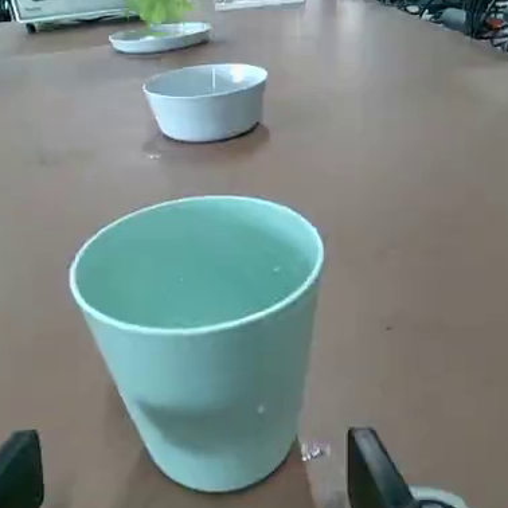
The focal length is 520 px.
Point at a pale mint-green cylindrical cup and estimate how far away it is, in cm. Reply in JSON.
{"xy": [200, 340], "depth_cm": 13.0}
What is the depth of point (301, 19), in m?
1.038
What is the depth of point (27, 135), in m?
0.554
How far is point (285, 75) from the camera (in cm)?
67.0
